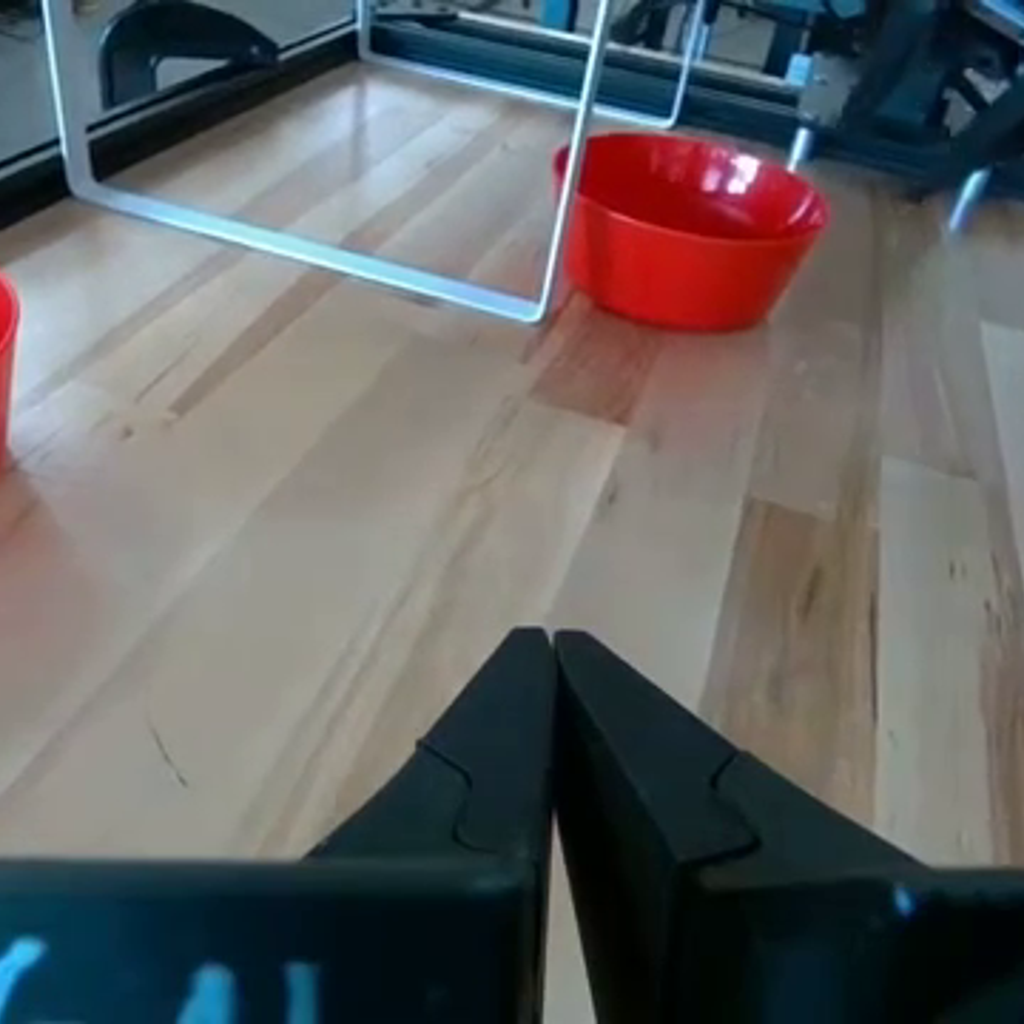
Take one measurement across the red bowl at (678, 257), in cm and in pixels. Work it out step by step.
Actual size ~ 9.1 cm
Opposite edges: (575, 207), (802, 263)
Apparent size = sqrt((802 - 575)**2 + (263 - 207)**2) = 234 px
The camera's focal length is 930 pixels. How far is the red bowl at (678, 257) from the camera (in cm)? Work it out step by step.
Depth = focal length * actual size / apparent size = 930 * 9.1 / 234 = 36.2 cm
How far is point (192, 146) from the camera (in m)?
0.46
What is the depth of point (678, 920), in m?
0.06
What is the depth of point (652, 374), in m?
0.35
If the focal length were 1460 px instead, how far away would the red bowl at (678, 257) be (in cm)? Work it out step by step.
Depth = focal length * actual size / apparent size = 1460 * 9.1 / 234 = 56.8 cm
